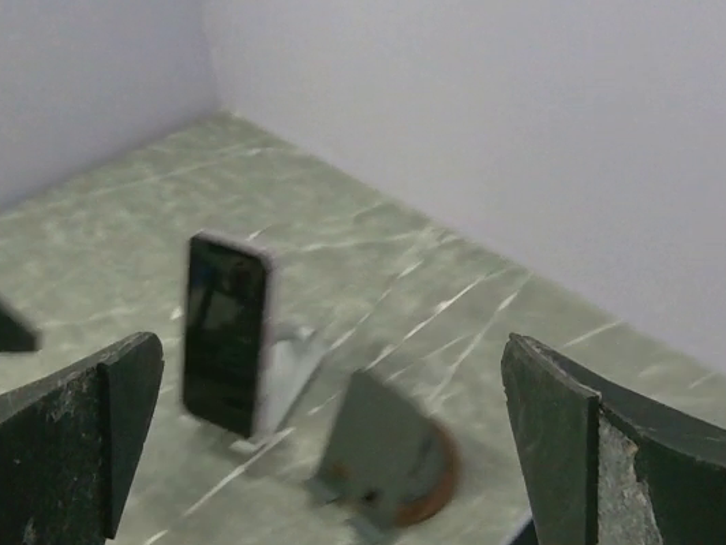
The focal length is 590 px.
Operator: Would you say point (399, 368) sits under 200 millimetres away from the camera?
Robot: no
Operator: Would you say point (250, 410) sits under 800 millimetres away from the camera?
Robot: yes
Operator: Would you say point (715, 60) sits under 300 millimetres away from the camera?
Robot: no
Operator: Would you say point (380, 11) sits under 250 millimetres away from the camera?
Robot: no
